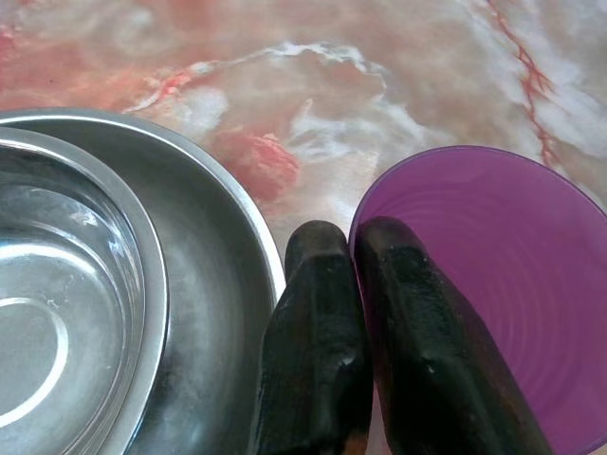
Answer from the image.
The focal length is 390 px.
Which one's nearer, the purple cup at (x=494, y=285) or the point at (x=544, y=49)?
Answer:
purple cup at (x=494, y=285)
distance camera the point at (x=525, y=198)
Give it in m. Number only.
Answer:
0.117
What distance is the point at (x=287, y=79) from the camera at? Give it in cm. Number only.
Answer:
23.1
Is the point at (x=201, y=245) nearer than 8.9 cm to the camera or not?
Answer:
nope
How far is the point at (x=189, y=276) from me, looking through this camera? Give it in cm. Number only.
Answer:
16.3
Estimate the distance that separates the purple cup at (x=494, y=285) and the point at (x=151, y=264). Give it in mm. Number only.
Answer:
113
